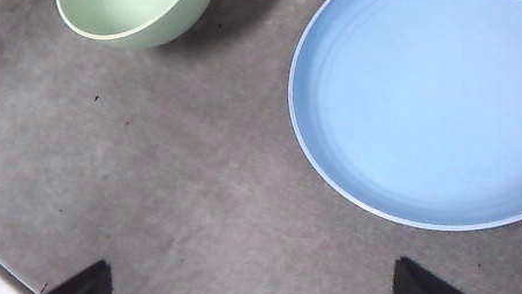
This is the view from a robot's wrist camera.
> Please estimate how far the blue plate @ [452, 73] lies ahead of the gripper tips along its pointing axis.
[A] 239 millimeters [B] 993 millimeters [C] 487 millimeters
A
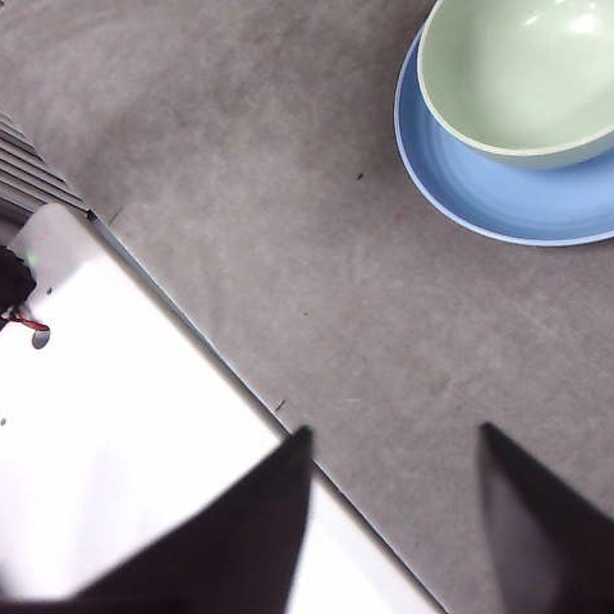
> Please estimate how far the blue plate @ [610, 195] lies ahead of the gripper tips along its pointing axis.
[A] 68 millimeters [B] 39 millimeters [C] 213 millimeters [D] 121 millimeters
C
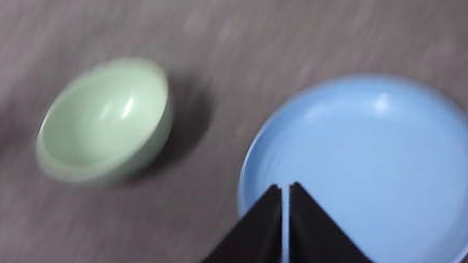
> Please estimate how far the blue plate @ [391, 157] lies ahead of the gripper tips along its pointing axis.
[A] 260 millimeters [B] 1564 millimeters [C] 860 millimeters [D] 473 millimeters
A
